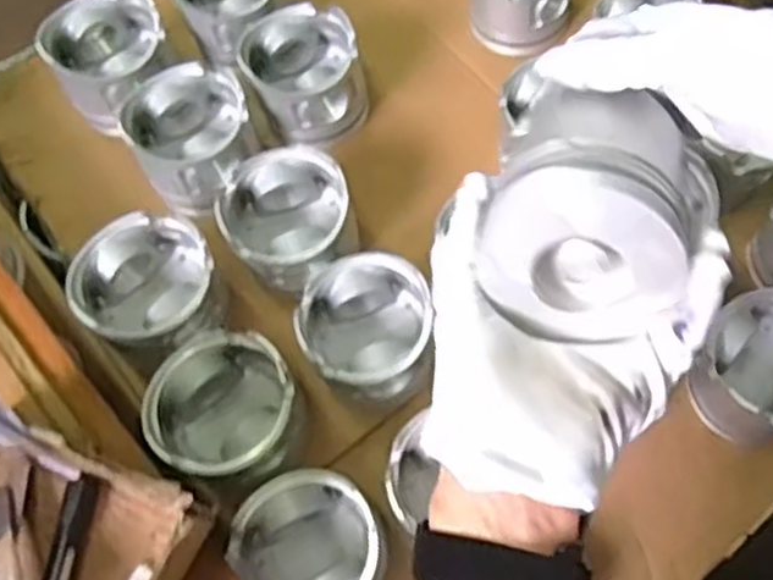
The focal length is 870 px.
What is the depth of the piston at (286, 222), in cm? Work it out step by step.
Endpoints: (249, 158), (330, 262)
True size ≈ 10.1 cm
Apparent size = √((330 − 249)² + (262 − 158)²) = 132 px
Distance = focal length × true size ÷ apparent size = 870 × 10.1 ÷ 132 = 66.6 cm
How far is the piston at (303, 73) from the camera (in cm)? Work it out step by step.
Endpoints: (303, 2), (303, 144)
True size ≈ 12.0 cm
Apparent size = 144 − 2 = 142 px
Distance = focal length × true size ÷ apparent size = 870 × 12.0 ÷ 142 = 73.5 cm
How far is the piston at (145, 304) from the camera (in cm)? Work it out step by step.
Endpoints: (82, 326), (204, 238)
True size ≈ 11.1 cm
Apparent size = √((204 − 82)² + (326 − 238)²) = 150 px
Distance = focal length × true size ÷ apparent size = 870 × 11.1 ÷ 150 = 64.4 cm
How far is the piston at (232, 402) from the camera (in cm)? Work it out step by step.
Endpoints: (140, 418), (304, 418)
True size ≈ 11.3 cm
Apparent size = 304 − 140 = 164 px
Distance = focal length × true size ÷ apparent size = 870 × 11.3 ÷ 164 = 59.9 cm
